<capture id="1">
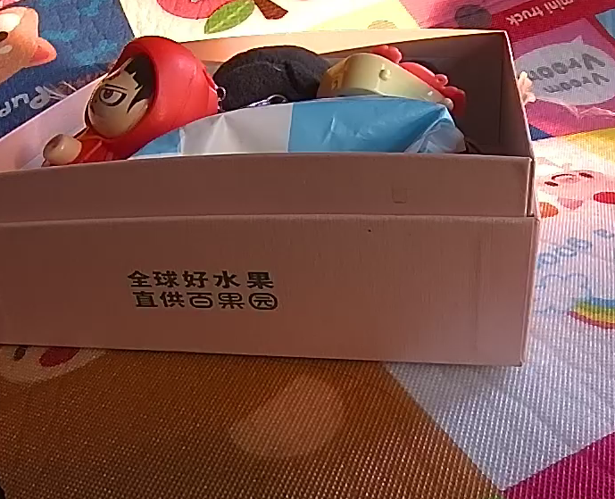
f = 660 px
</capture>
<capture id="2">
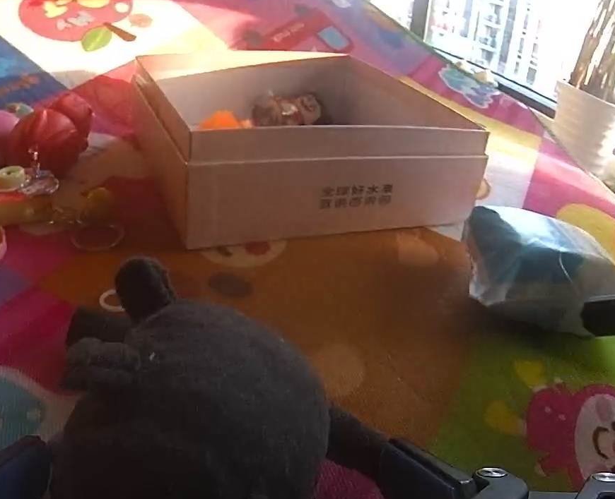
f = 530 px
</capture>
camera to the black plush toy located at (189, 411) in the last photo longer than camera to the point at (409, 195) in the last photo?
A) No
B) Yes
A) No
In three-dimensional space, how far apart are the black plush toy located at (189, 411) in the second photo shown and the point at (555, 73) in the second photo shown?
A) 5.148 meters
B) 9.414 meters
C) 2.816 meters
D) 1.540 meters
C) 2.816 meters
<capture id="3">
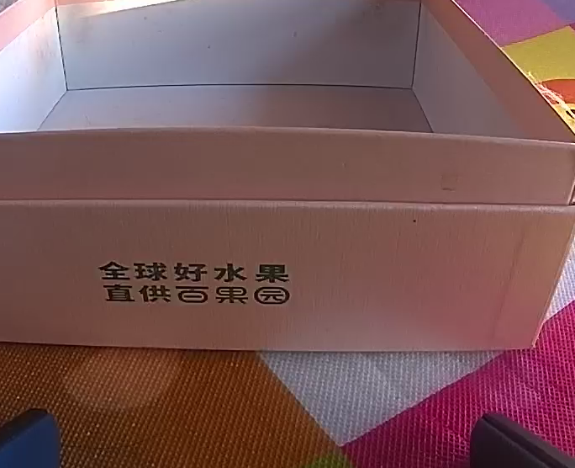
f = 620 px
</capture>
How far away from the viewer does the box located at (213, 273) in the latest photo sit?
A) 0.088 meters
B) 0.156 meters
B) 0.156 meters
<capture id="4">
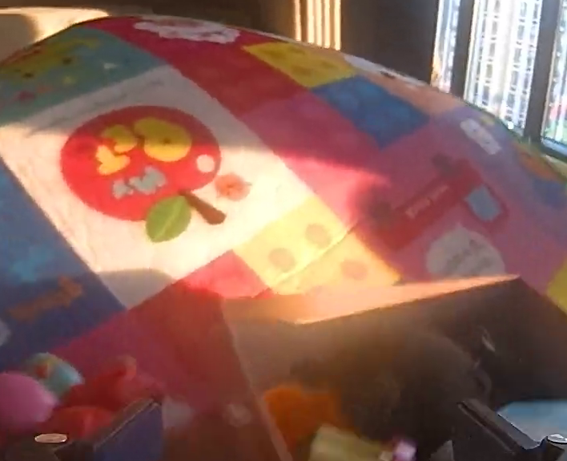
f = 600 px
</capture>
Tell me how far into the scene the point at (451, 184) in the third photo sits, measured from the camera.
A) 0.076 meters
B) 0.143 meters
B) 0.143 meters
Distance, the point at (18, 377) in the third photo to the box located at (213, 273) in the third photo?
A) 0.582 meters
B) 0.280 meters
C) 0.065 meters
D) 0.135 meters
C) 0.065 meters
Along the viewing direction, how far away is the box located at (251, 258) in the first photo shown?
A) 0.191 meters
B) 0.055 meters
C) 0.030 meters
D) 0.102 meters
A) 0.191 meters
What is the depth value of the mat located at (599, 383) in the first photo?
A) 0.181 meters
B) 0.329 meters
A) 0.181 meters
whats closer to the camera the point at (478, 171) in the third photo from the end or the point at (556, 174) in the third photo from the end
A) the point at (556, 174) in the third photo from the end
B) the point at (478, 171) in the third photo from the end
B) the point at (478, 171) in the third photo from the end
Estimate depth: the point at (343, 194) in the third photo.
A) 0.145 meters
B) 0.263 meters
A) 0.145 meters
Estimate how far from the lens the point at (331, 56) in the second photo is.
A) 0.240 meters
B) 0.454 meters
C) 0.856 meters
B) 0.454 meters
